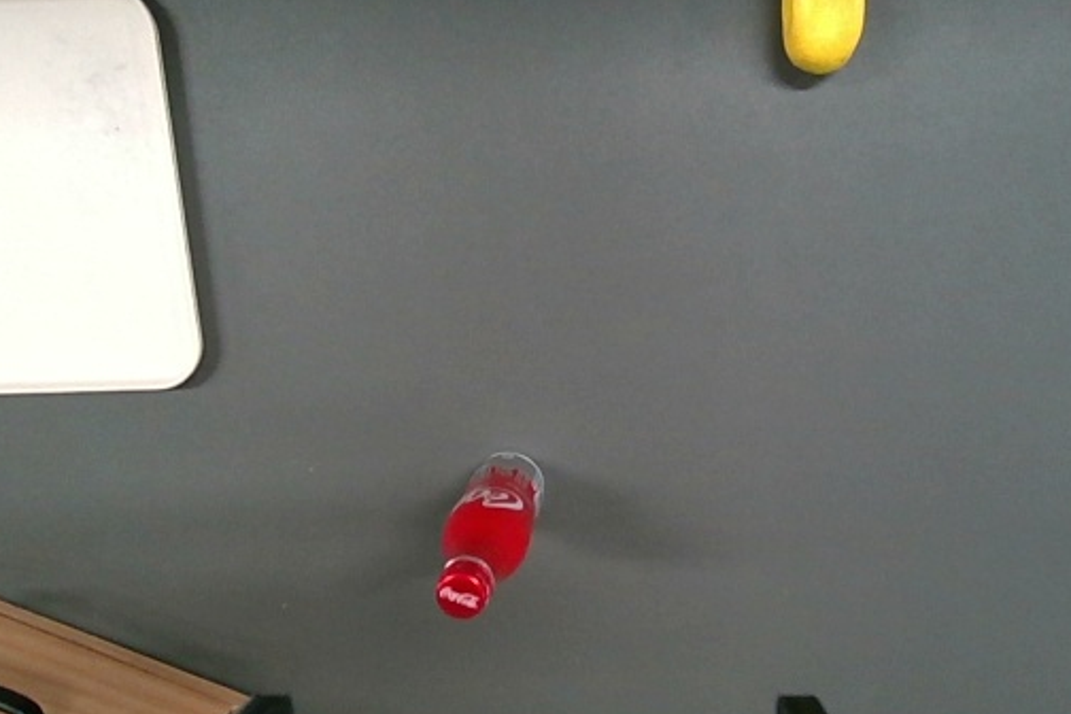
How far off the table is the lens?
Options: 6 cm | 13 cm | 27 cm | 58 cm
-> 58 cm
